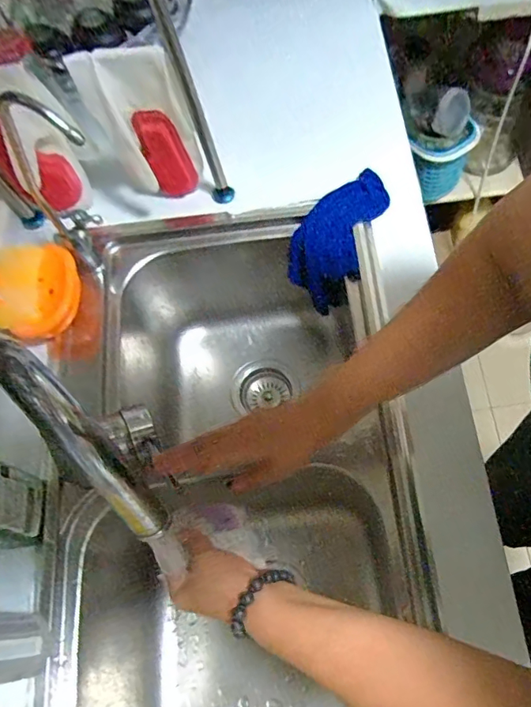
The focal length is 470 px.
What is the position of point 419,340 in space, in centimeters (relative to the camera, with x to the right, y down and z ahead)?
(14.5, -0.9, 42.9)

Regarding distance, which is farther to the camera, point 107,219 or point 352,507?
point 107,219

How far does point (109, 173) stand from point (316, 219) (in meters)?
0.318

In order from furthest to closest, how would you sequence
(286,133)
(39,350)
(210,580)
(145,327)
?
(286,133) > (145,327) > (39,350) > (210,580)

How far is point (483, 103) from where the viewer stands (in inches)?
45.24

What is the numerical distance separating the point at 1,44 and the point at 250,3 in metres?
0.445

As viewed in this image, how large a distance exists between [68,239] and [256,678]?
0.626 metres

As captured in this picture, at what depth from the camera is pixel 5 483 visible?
1.639ft

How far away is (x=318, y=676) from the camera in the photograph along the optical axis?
0.916ft

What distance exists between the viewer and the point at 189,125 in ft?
2.178

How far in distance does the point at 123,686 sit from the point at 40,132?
0.660 metres

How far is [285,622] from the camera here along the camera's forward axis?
0.317m

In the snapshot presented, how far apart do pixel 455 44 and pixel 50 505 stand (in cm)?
116.7

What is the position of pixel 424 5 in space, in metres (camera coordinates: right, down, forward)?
(0.288, -0.574, 0.914)

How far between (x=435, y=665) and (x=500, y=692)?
0.040 meters

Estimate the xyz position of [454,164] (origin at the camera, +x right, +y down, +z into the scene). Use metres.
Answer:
(0.456, -0.424, 1.156)

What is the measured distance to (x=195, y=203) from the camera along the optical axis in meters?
0.770

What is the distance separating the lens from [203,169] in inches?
28.60

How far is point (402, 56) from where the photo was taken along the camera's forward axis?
113.2cm

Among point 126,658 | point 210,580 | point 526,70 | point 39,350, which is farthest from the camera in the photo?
point 526,70

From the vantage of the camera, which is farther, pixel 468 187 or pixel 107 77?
pixel 468 187

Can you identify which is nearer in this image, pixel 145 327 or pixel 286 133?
pixel 145 327

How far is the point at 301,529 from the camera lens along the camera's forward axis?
0.665m
